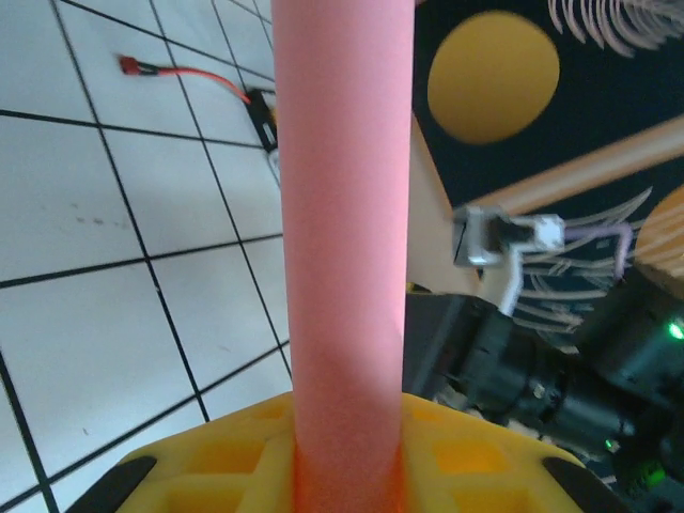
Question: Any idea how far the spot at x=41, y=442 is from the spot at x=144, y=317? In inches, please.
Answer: About 3.5 in apart.

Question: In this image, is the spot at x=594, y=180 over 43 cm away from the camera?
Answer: Yes.

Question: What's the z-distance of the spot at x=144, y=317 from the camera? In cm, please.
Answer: About 27.6 cm from the camera.

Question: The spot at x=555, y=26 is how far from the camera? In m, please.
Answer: That's 0.565 m.

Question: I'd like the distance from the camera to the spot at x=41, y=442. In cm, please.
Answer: It's about 20.6 cm away.

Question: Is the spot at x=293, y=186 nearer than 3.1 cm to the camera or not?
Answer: No.

